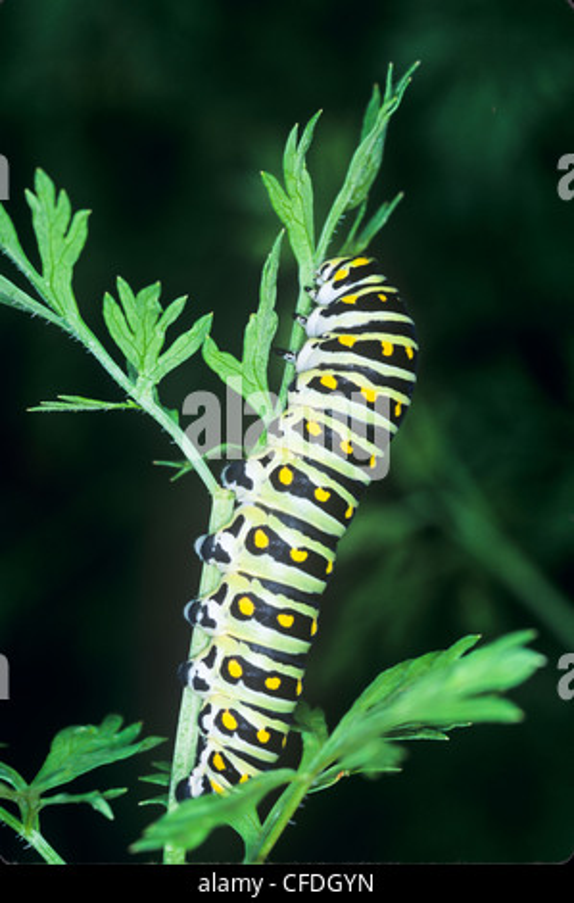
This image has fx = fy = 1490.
How wide is the green leaf at column 254, row 344 where the fingers would close on it? Tell me briefly.
=> Looks like 0.5 centimeters.
distance camera the green leaf at column 254, row 344
Tell me briefly.
=> Roughly 11.5 centimeters.
